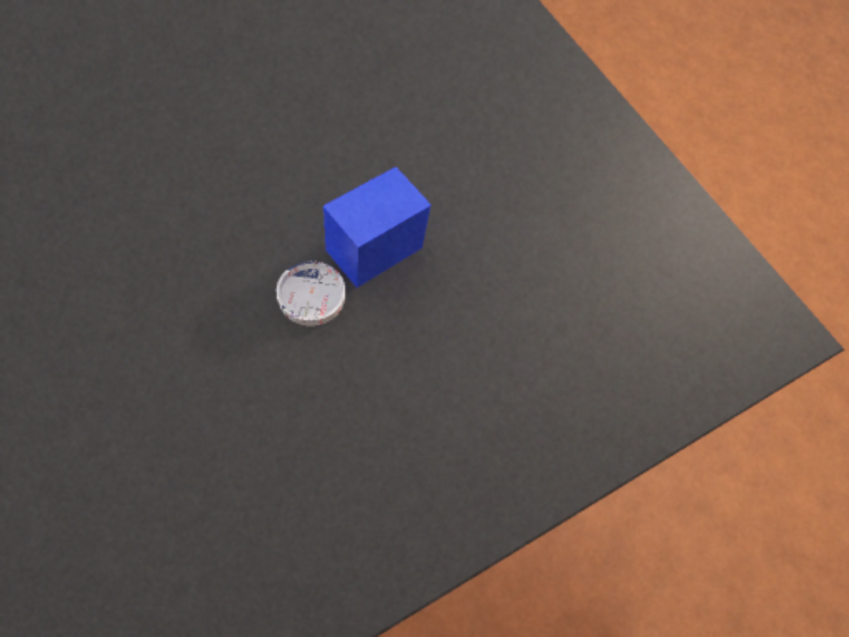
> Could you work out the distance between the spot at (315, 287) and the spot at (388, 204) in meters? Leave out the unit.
0.086
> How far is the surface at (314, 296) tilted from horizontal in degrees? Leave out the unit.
0
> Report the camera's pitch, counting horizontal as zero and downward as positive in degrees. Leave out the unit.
62
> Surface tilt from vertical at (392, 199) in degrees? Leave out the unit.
90
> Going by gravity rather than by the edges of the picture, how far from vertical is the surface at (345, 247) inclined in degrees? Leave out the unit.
1
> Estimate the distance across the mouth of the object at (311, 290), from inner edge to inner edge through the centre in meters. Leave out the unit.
0.047
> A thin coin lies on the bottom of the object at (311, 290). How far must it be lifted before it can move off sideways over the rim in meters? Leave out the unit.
0.008
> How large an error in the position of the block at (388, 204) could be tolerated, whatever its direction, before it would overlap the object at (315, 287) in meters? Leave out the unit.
0.007
